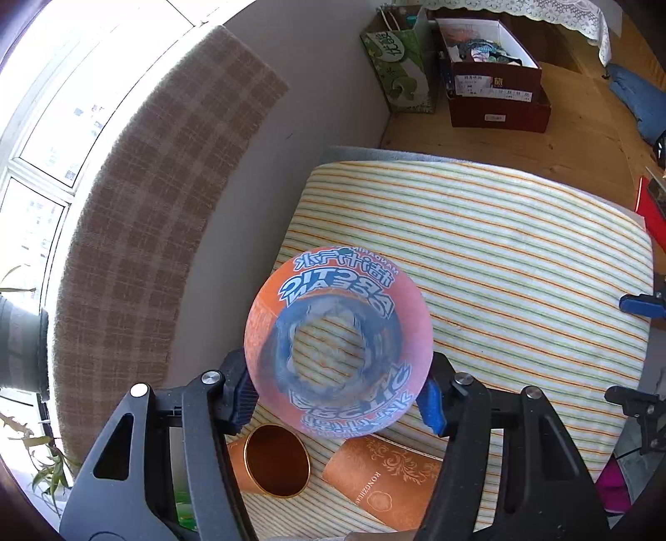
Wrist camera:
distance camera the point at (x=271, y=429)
188 mm
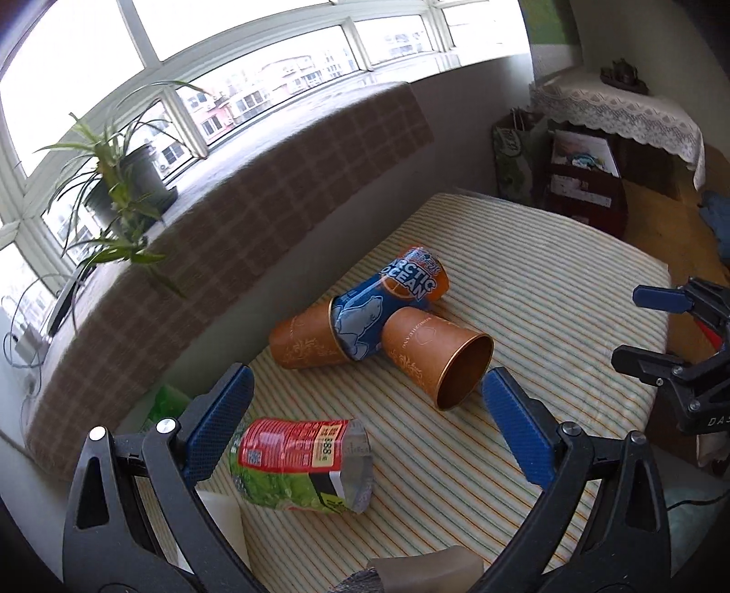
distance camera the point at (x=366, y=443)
211 mm
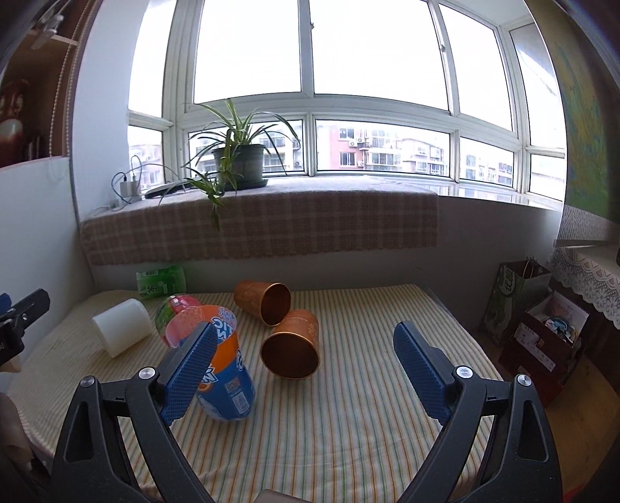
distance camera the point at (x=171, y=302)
286 mm
